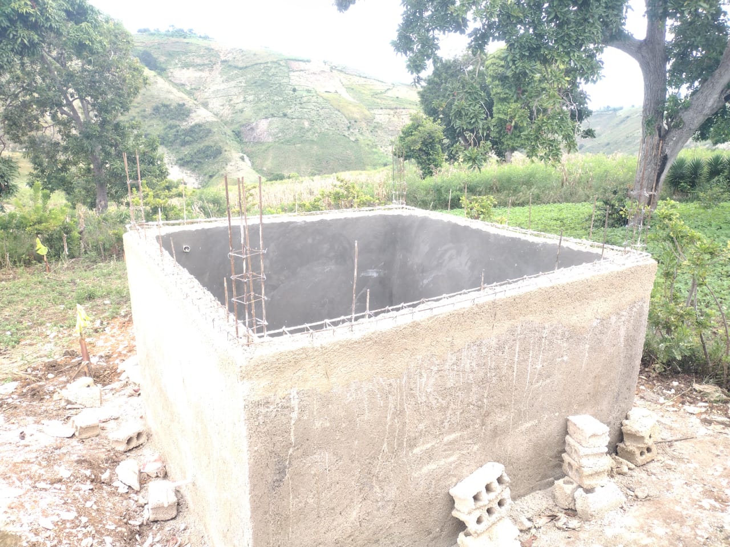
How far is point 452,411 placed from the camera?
104 inches

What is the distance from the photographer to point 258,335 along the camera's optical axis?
7.05 feet

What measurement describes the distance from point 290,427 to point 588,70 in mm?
6711

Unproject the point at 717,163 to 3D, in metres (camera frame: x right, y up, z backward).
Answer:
(7.73, 2.42, -11.15)

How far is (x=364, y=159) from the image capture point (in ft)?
118

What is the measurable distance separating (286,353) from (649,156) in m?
8.53

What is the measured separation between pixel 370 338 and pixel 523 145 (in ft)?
19.0

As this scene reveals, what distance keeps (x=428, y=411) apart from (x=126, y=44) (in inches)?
590

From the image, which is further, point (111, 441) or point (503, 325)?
point (111, 441)

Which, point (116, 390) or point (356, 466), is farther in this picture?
point (116, 390)

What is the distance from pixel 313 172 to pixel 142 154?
2107 cm

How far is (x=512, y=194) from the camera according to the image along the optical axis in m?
13.1

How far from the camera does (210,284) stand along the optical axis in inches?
175

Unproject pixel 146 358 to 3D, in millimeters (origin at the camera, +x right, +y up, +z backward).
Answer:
(-1679, -650, -3898)

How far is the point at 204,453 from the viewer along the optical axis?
2559mm

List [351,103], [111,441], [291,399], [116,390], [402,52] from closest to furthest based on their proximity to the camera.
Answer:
[291,399]
[111,441]
[116,390]
[402,52]
[351,103]

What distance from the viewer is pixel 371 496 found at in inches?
95.7

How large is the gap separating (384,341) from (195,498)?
1.53 meters

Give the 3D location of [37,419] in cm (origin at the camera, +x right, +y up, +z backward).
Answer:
(-277, -123, -429)

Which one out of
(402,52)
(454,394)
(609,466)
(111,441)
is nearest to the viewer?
(454,394)

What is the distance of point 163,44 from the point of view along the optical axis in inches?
1834

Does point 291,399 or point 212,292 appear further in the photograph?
point 212,292

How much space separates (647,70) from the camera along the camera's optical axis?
8430 mm
